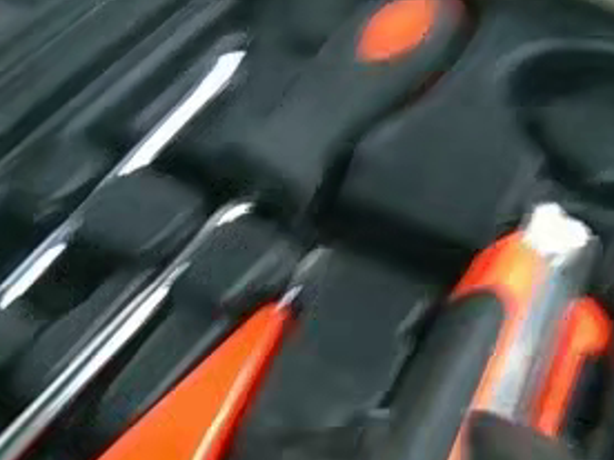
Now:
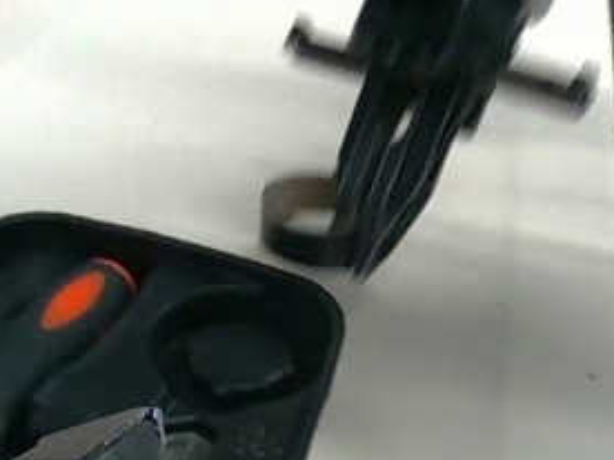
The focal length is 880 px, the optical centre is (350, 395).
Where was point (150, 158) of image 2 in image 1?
out of view
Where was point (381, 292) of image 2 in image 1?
out of view
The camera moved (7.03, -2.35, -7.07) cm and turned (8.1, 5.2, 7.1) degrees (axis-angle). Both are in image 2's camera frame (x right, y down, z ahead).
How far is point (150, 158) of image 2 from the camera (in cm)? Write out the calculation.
In image 1: out of view, so can't triangulate
Estimated depth ≈ 36.9 cm
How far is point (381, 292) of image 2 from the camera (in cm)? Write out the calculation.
In image 1: out of view, so can't triangulate
Estimated depth ≈ 32.9 cm
